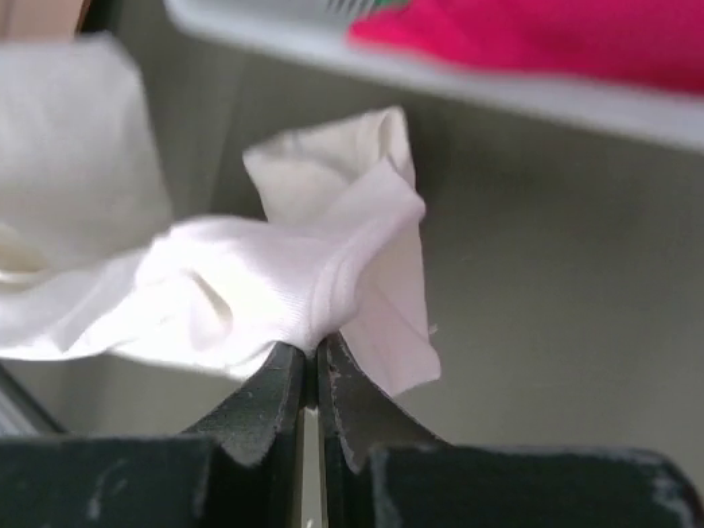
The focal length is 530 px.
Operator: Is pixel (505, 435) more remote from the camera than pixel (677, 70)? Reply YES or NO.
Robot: YES
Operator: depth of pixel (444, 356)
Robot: Around 33.8 centimeters.
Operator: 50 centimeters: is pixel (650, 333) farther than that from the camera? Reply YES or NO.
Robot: NO
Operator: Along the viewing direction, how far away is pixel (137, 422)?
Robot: Looks like 51.6 centimeters.
